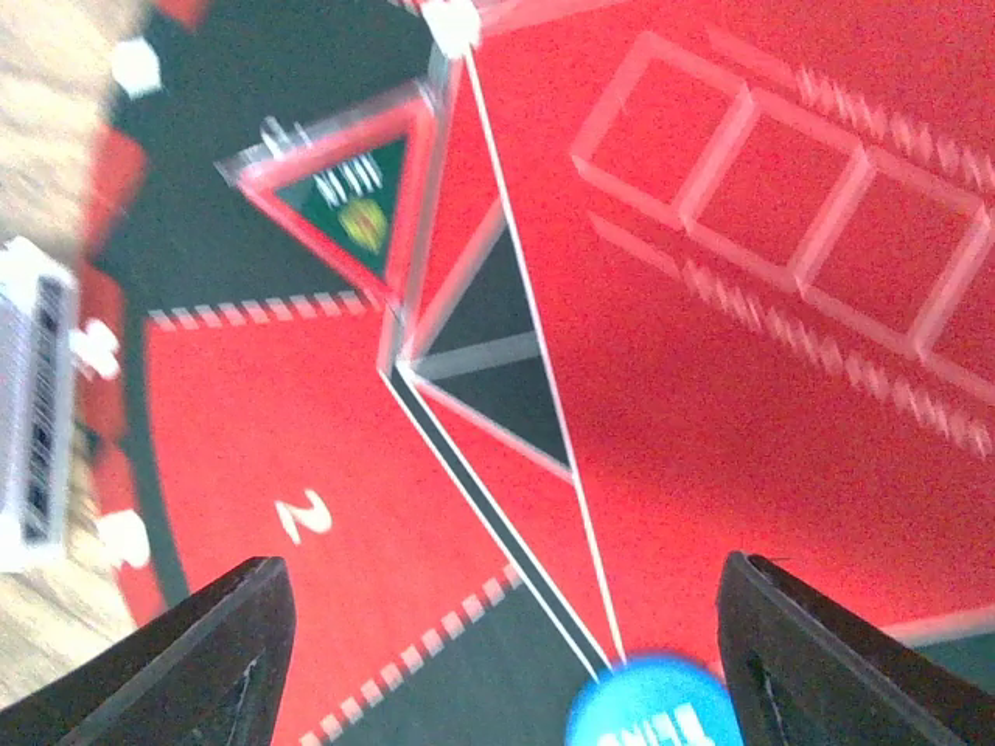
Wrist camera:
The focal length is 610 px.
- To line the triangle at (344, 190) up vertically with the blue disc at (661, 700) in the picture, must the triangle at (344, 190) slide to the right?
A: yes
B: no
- A
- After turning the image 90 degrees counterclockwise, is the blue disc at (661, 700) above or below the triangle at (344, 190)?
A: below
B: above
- B
